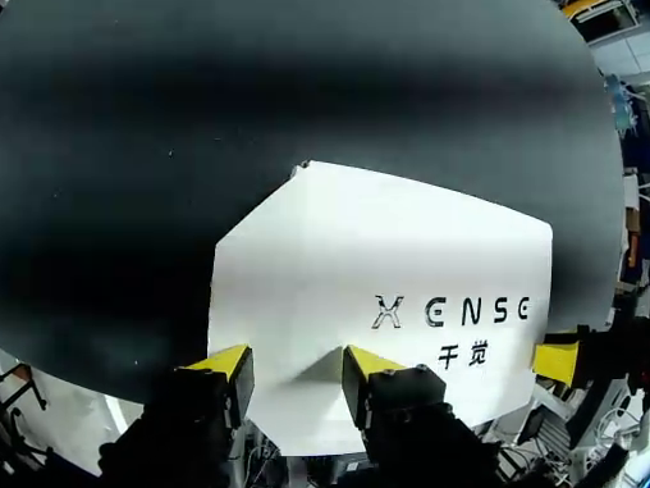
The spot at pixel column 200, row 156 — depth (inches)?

Approximately 5.6 in.

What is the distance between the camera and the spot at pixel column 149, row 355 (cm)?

Maybe 14.4 cm.

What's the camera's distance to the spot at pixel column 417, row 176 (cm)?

It's about 17.0 cm away.

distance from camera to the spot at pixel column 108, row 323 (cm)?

Its depth is about 13.6 cm.

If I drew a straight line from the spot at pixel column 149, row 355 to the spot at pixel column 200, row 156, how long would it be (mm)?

Roughly 136 mm in a straight line.

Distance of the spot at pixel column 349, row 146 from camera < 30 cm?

yep

